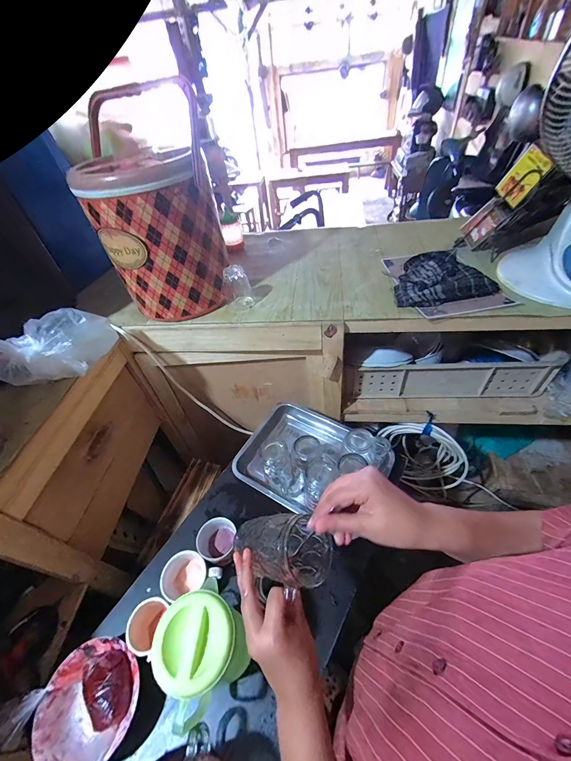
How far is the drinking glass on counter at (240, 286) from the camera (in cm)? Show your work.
Edge pixels: (237, 264), (248, 307)
Actual size ~ 11.2 cm
Apparent size = sqrt((248 - 237)**2 + (307 - 264)**2) = 44 px
Focal length ~ 300 px
Depth = focal length * actual size / apparent size = 300 * 11.2 / 44 = 76.4 cm
